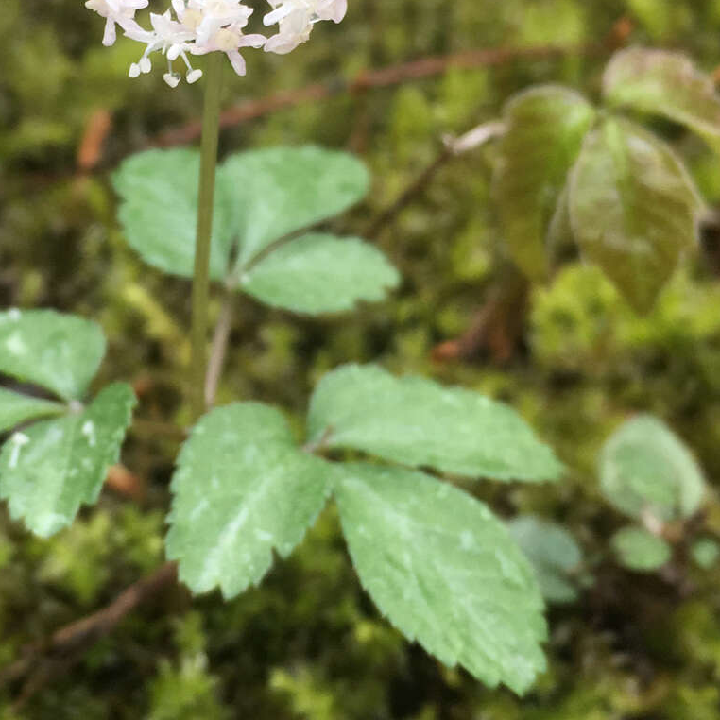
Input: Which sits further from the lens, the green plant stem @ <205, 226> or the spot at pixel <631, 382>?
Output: spot at pixel <631, 382>
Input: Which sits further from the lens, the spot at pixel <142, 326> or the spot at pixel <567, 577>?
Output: spot at pixel <142, 326>
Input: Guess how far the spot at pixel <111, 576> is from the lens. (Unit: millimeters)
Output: 145
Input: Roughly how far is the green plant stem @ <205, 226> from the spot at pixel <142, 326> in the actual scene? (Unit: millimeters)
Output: 44
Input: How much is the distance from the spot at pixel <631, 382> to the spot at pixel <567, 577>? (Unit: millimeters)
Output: 27
